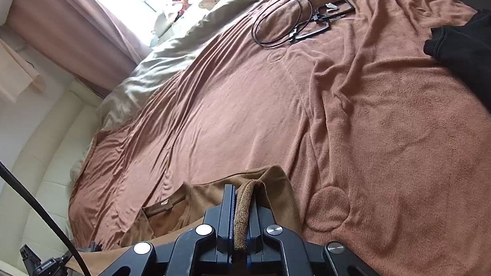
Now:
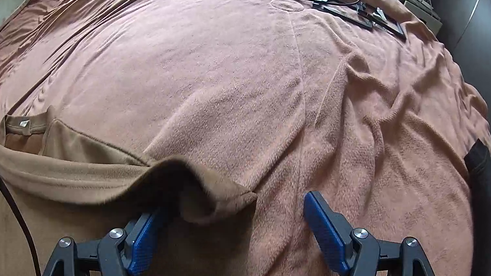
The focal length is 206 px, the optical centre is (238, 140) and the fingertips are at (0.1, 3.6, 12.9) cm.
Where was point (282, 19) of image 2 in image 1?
[278, 68]
